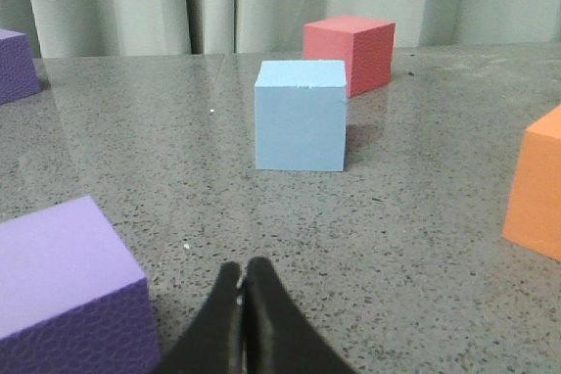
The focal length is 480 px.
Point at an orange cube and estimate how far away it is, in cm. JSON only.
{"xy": [537, 183], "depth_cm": 23.2}
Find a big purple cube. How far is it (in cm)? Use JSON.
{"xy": [37, 308], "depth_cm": 13.9}
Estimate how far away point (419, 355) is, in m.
0.191
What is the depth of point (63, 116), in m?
0.439
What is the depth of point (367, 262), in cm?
24.1
